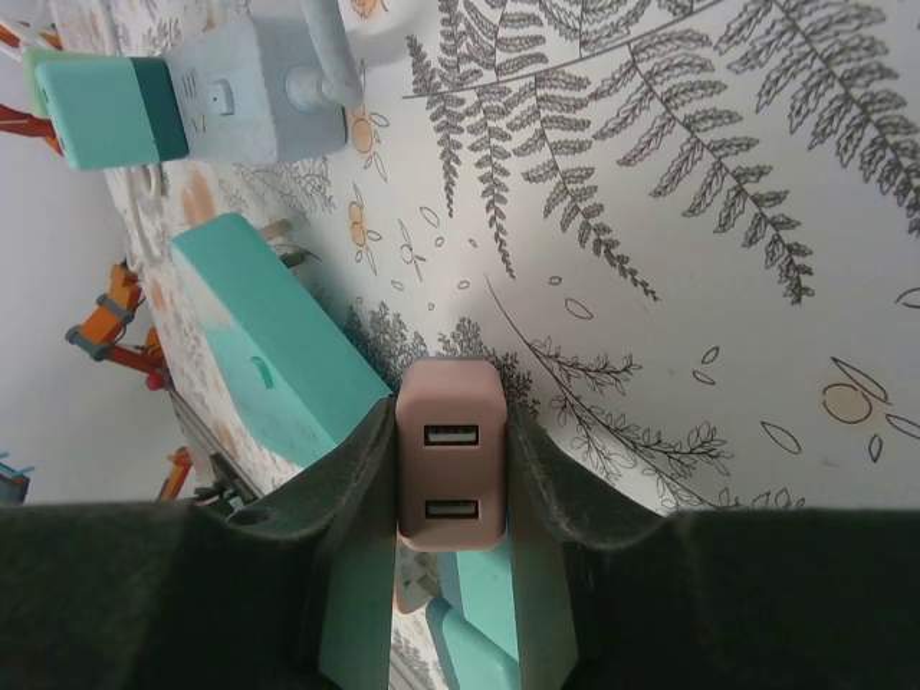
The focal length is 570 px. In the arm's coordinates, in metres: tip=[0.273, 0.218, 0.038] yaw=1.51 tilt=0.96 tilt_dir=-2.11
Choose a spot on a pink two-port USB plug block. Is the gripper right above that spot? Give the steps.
Pink two-port USB plug block: pixel (450, 482)
Going straight down, the gripper lands at: (524, 385)
Gap right in the image ≈ 0.018 m (as if seen from straight overhead; perspective puts the point's pixel left of the landing spot)
Gap up in the image ≈ -0.002 m
Image right, in the arm's axes = (cos(yaw), sin(yaw)) = (cos(1.51), sin(1.51)) = (0.061, 0.998)
Image up, in the arm's axes = (-sin(yaw), cos(yaw)) = (-0.998, 0.061)
Move = gap right × image right + gap up × image up = 0.018 × (0.061, 0.998) + (-0.002) × (-0.998, 0.061) = (0.003, 0.018) m
Target = tip + move = (0.273, 0.218) + (0.003, 0.018) = (0.276, 0.236) m
Distance to move = √(0.003² + 0.018²) = 0.018 m
Lined up (within 0.02 m)? 0.018 < 0.02, so yes
